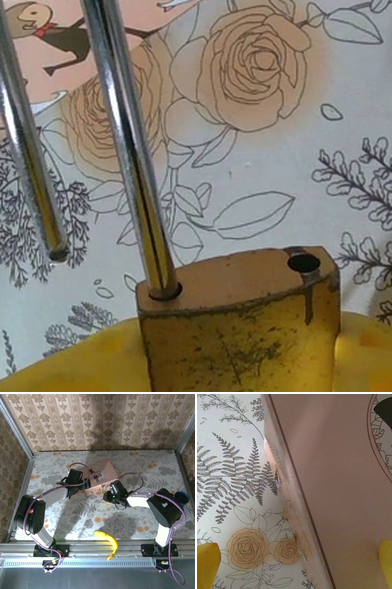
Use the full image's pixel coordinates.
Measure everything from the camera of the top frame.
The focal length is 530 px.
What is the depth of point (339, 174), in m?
0.099
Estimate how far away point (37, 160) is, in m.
0.077
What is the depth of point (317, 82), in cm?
10.2
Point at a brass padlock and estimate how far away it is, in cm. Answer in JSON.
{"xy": [238, 331], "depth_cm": 7.7}
